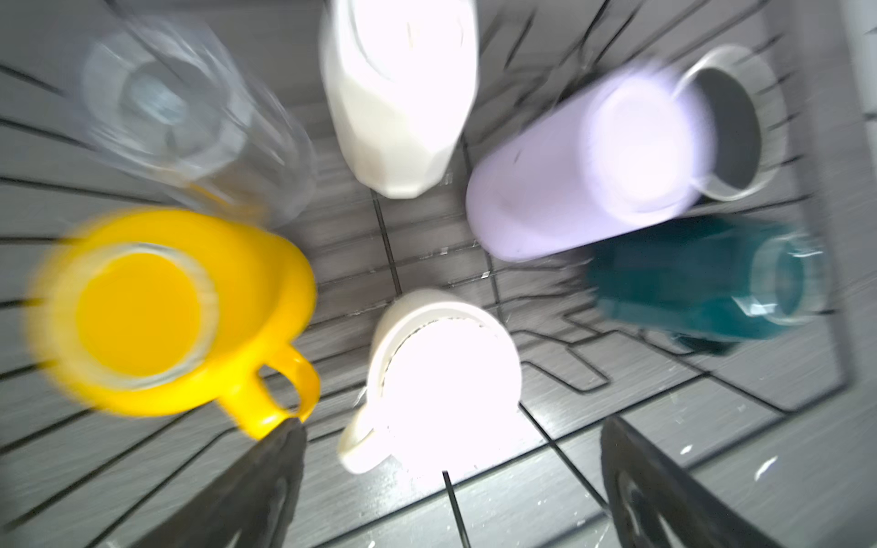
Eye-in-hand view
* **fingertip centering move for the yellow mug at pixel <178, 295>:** Left 10 cm, up 3 cm
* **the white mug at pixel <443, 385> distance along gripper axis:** 5 cm
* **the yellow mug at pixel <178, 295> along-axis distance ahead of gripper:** 3 cm
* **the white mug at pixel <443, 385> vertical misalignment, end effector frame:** Down 3 cm
